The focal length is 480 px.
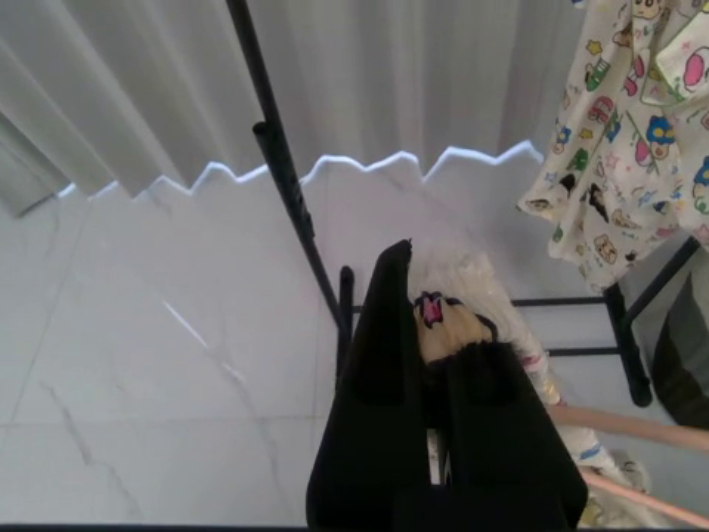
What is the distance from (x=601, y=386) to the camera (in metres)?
1.150

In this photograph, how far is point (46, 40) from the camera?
1.185 m

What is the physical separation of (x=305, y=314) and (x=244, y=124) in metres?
0.609

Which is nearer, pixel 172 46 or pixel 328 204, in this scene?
pixel 172 46

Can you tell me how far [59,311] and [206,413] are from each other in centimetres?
59.8

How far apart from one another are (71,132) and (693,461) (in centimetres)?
184.9

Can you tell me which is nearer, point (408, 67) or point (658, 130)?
point (658, 130)

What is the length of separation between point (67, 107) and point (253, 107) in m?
0.503

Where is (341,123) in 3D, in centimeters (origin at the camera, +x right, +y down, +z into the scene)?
(-3.3, -43.2, 145.8)

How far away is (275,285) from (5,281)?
0.882m

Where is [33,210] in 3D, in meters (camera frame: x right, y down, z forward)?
(-1.099, -0.190, 1.680)

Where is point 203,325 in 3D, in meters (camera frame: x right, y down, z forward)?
(-0.425, 0.171, 1.382)

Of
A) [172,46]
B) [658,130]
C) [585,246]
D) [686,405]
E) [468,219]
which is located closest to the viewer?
[658,130]

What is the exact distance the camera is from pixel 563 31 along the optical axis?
117.0 centimetres

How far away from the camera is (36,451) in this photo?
4.103 ft

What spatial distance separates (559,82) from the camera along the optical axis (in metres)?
1.297

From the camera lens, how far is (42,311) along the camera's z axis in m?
1.471

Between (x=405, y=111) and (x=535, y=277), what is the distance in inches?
24.07

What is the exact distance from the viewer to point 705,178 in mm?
498

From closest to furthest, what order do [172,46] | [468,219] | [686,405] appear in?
[686,405] < [172,46] < [468,219]

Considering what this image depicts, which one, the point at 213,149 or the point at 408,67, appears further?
the point at 213,149

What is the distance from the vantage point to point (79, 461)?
122.3cm

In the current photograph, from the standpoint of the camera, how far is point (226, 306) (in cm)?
140.4
